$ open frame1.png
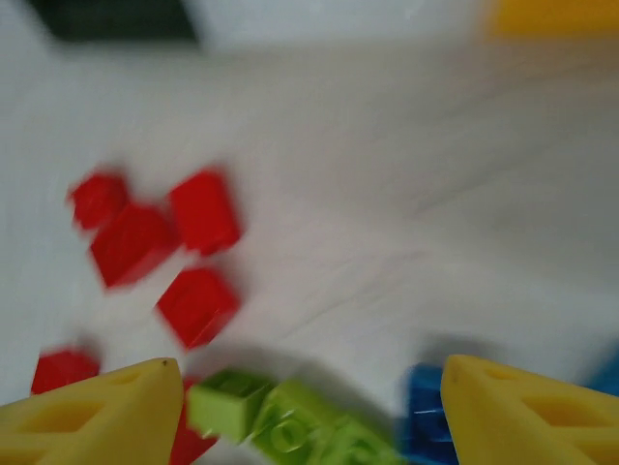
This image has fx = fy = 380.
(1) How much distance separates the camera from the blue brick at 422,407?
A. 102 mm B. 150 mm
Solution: B.
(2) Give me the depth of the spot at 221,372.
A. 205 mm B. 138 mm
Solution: A.
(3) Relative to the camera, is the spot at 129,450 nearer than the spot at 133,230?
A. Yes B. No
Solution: A.
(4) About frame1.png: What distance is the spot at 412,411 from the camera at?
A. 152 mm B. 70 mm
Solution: A.
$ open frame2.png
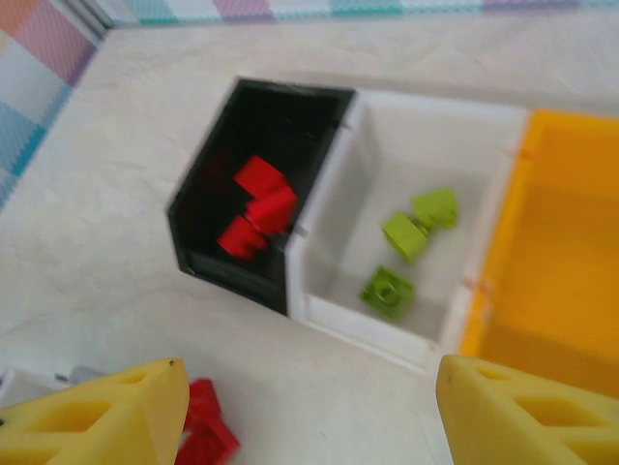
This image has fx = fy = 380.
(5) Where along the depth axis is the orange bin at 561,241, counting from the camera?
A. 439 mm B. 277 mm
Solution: B.
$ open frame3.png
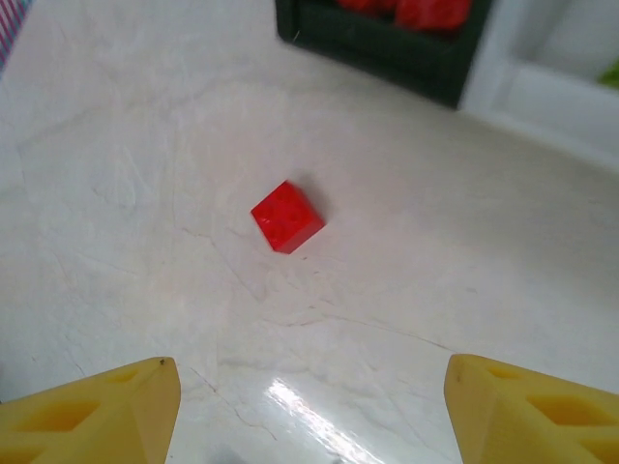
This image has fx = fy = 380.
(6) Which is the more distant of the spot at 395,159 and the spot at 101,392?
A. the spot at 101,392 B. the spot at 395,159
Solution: B.
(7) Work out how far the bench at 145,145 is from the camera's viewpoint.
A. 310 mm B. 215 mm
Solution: A.
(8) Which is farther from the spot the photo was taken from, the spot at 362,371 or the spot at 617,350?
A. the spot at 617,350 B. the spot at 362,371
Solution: B.
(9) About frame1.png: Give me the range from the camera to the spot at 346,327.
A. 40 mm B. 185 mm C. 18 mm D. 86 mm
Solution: B.
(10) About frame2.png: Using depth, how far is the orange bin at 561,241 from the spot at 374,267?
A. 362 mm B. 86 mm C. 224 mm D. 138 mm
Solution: D.
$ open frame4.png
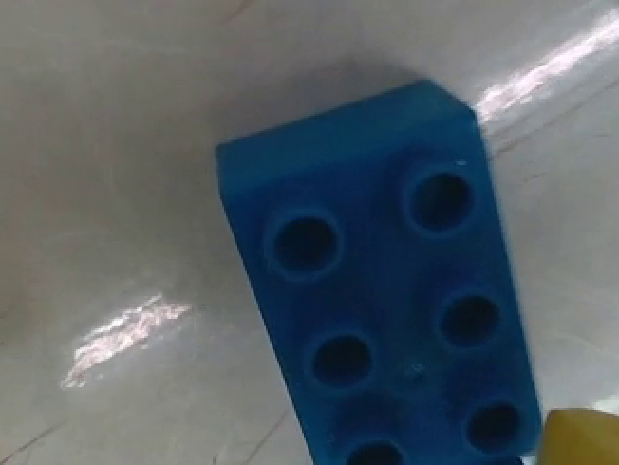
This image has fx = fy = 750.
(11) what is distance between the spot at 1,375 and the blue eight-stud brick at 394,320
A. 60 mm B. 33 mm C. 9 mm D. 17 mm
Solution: A.
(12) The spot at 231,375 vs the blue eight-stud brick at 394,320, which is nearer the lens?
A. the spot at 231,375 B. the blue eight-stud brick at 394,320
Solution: B.
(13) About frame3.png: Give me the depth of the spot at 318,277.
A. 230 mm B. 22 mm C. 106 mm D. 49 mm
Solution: A.
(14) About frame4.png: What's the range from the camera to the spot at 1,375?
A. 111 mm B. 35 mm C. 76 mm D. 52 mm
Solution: A.
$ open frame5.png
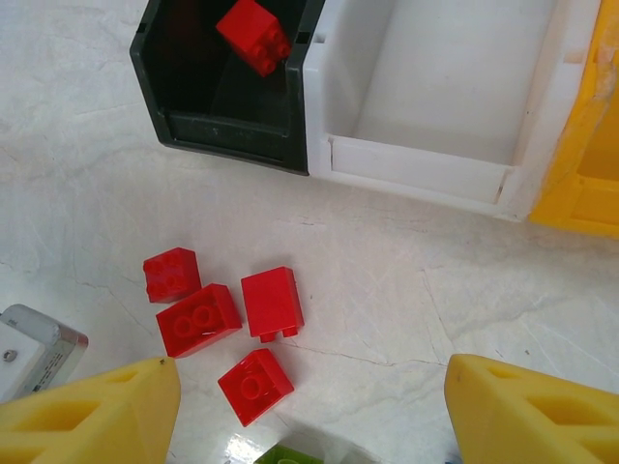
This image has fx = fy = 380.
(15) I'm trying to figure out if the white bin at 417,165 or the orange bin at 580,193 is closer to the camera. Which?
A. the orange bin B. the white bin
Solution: A.
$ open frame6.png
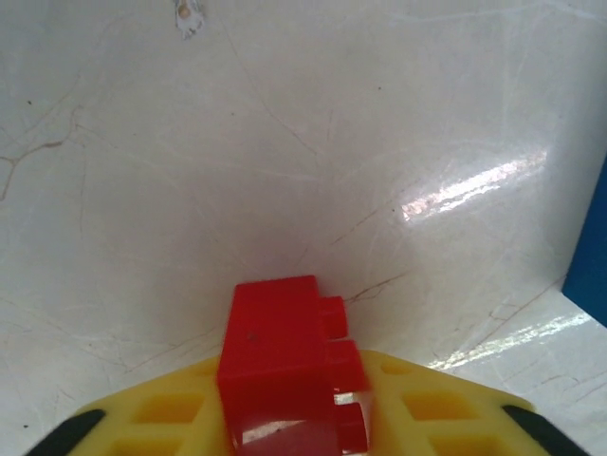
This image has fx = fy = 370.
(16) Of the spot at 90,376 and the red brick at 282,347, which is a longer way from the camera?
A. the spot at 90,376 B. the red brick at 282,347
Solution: A.
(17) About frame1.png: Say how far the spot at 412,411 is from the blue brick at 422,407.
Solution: 4 mm.
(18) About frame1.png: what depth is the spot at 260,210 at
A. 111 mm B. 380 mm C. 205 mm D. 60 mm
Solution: C.
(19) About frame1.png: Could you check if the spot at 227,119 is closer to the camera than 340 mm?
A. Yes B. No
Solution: A.
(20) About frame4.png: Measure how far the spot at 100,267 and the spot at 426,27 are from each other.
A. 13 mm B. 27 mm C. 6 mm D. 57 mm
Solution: D.
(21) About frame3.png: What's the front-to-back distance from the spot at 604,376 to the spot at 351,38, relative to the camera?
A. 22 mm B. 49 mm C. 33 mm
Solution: C.
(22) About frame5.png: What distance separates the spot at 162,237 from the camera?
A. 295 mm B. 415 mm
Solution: A.
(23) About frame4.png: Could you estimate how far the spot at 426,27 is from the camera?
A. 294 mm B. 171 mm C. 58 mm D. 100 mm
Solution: D.
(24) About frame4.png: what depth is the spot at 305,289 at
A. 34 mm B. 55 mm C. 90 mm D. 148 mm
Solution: C.
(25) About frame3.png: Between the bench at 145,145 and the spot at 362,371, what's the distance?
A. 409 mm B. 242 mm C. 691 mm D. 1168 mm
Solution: B.
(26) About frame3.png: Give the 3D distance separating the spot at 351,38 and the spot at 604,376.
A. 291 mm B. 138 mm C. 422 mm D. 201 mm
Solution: D.
